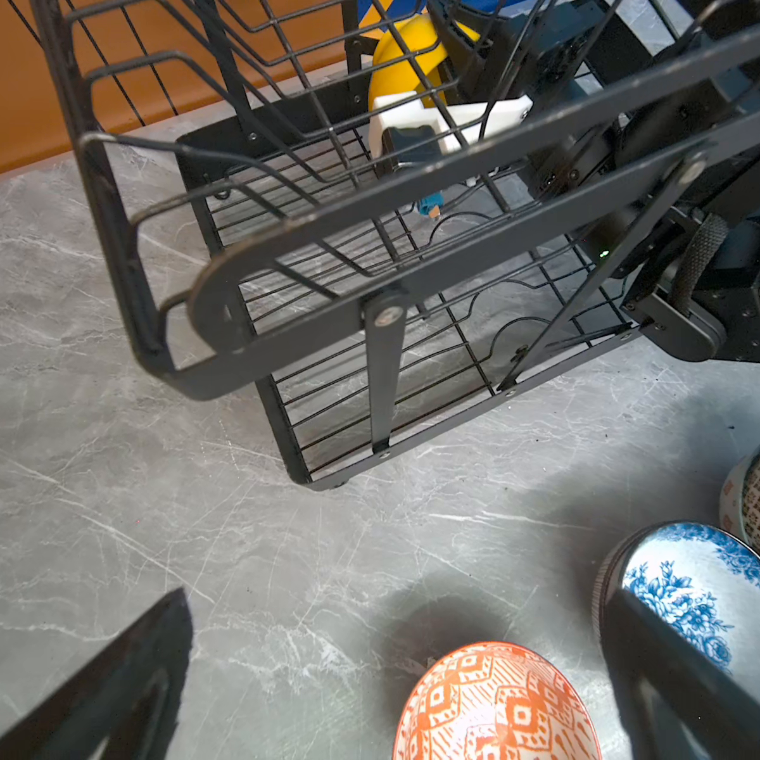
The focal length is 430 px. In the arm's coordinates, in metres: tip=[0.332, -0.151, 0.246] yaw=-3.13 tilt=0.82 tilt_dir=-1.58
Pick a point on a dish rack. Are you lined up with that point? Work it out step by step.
Dish rack: at (387, 318)
Spot straight below the gripper: (389, 563)
Error right in the image ≈ -0.002 m
Error up in the image ≈ 0.071 m
Image right, in the arm's axes = (cos(yaw), sin(yaw)) = (cos(-3.13), sin(-3.13)) = (-1.000, -0.012)
Image up, in the arm's axes = (-sin(yaw), cos(yaw)) = (0.012, -1.000)
Move = error right × image right + error up × image up = -0.002 × (-1.000, -0.012) + 0.071 × (0.012, -1.000) = (0.003, -0.071) m
Target = tip + move = (0.332, -0.151) + (0.003, -0.071) = (0.335, -0.222) m
Distance to move = √(0.003² + (-0.071)²) = 0.071 m
Lined up (within 0.02 m)? 0.071 ≥ 0.02, so no
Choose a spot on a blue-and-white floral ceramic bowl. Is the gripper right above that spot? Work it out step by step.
Blue-and-white floral ceramic bowl: at (683, 565)
Spot straight below the gripper: (389, 563)
Error right in the image ≈ 0.196 m
Error up in the image ≈ -0.001 m
Image right, in the arm's axes = (cos(yaw), sin(yaw)) = (cos(-3.13), sin(-3.13)) = (-1.000, -0.012)
Image up, in the arm's axes = (-sin(yaw), cos(yaw)) = (0.012, -1.000)
Move = error right × image right + error up × image up = 0.196 × (-1.000, -0.012) + (-0.001) × (0.012, -1.000) = (-0.196, -0.001) m
Target = tip + move = (0.332, -0.151) + (-0.196, -0.001) = (0.136, -0.152) m
Distance to move = √((-0.196)² + (-0.001)²) = 0.196 m
Lined up (within 0.02 m)? 0.196 ≥ 0.02, so no
